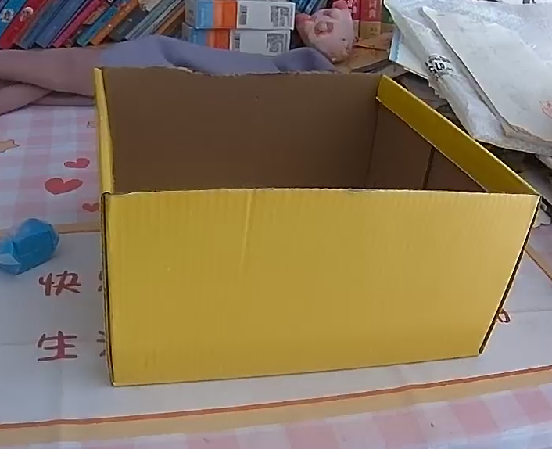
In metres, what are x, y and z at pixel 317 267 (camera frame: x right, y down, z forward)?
(0.021, 0.021, 0.288)

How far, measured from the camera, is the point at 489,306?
347mm

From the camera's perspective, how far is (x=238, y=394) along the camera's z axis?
30.8cm

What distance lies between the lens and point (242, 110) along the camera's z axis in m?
0.463

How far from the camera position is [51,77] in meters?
0.654

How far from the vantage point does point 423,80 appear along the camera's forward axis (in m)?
0.722

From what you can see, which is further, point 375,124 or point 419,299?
point 375,124

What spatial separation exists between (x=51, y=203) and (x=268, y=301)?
25.6cm

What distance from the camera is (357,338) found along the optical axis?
1.064ft

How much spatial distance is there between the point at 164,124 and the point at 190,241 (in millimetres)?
212

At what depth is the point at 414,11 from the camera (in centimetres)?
71.1

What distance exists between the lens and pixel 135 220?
0.809ft

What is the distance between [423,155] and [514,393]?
18.6 centimetres

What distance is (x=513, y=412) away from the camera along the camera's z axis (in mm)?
331

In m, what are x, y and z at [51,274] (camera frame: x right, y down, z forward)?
(-0.153, 0.032, 0.379)

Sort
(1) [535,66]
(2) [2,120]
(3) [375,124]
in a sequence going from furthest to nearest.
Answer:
(1) [535,66], (2) [2,120], (3) [375,124]

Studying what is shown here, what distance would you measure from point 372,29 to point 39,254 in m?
0.671

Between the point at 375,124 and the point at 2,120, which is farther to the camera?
the point at 2,120

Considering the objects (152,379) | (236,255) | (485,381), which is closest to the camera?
(236,255)

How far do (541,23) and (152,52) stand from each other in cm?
57.9

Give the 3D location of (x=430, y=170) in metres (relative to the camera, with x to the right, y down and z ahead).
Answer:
(0.118, -0.043, 0.434)

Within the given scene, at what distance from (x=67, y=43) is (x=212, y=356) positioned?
64.1cm

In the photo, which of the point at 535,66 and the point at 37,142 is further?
the point at 535,66
